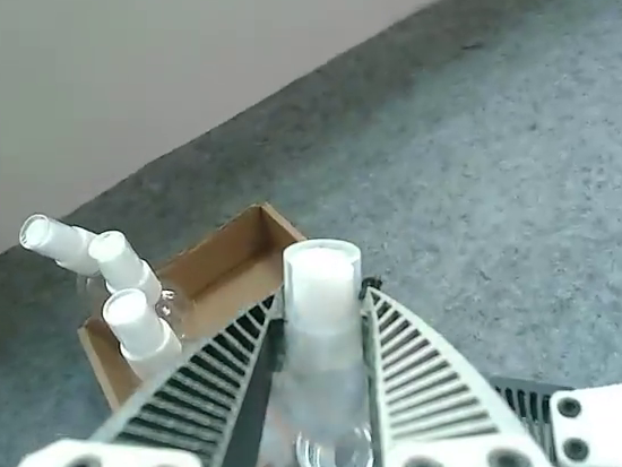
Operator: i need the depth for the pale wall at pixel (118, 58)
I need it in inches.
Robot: About 16.5 in
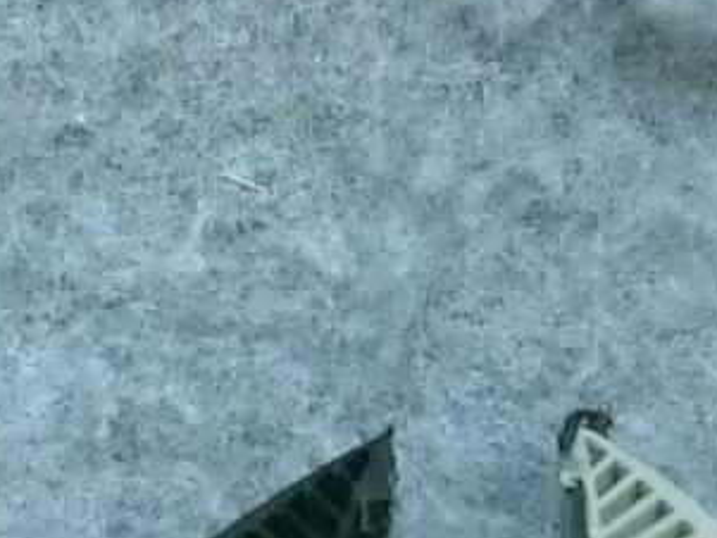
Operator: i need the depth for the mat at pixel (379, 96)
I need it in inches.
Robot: About 5.4 in
